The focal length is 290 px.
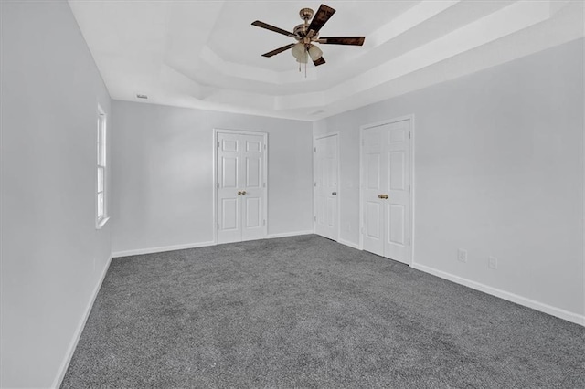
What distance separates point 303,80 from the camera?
4344mm

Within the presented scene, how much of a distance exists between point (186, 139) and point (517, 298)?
16.2 feet

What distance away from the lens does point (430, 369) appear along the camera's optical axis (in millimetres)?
1847

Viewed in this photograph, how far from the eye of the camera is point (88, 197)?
2600 mm

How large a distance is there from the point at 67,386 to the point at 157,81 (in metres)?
3.23

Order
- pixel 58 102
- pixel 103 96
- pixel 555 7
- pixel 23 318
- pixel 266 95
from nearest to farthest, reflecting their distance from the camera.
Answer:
1. pixel 23 318
2. pixel 58 102
3. pixel 555 7
4. pixel 103 96
5. pixel 266 95

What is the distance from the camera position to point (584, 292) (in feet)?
7.99

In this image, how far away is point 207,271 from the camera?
3.76 m

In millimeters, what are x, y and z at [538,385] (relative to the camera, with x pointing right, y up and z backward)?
(1455, -1131, -1710)

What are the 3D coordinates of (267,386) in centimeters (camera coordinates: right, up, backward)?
(-15, -113, -170)

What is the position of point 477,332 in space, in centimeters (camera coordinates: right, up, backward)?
(146, -109, -228)

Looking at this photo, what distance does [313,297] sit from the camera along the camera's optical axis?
2953mm

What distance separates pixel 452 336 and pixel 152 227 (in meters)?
4.31

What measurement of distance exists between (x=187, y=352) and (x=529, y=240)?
317cm

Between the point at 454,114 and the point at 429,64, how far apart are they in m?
0.72

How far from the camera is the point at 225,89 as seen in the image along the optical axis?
4602 mm

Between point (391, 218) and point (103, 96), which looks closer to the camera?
point (103, 96)

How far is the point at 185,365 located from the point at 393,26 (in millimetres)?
3477

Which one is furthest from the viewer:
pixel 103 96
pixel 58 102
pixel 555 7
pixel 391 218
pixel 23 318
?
pixel 391 218

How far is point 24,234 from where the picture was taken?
1320 millimetres

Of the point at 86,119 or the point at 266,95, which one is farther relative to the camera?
the point at 266,95

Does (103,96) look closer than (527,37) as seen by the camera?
No

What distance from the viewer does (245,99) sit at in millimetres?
4824
